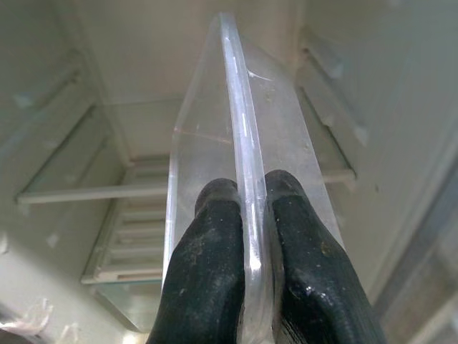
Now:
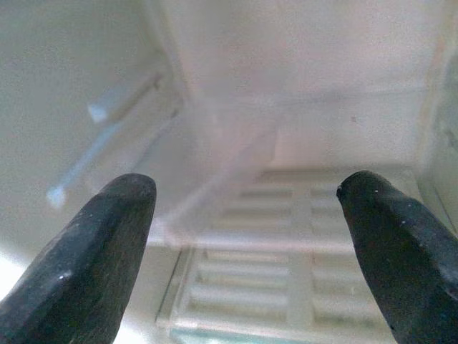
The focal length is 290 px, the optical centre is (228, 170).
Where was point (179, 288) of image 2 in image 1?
[102, 251]
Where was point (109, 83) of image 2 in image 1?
[30, 78]
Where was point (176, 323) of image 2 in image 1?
[99, 278]
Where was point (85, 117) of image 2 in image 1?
[10, 105]
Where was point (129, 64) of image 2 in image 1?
[48, 63]
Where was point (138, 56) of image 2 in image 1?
[56, 57]
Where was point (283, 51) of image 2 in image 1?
[180, 58]
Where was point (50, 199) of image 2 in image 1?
out of view
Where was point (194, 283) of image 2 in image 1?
[114, 246]
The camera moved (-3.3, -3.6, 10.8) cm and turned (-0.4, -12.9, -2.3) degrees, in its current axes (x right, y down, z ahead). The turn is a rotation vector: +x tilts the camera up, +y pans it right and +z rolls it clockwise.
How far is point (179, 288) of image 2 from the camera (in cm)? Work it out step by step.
Match in image 1: (102, 251)
Lens distortion: small
With the camera's turn undone = (102, 251) rotated by (0.4, 12.9, 2.3) degrees = (171, 240)
Disparity in y = 240 − 288 = -48 px
Pixels from centre = 240 − 170 = 70 px
Depth = (focal length × move down − pixels from centre × move ahead) / disparity = (290 × (-3.6) − 70 × 10.8) / (-48) = (-1044 − 756) / (-48) = -1800 / (-48) = 37.5 cm
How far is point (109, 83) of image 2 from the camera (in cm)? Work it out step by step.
Match in image 1: (30, 78)
Lens distortion: small
With the camera's turn undone = (30, 78) rotated by (0.4, 12.9, 2.3) degrees = (117, 80)
Disparity in x = 117 − 109 = 8 px, too small to triangulate
Depth ≈ 30.1 cm
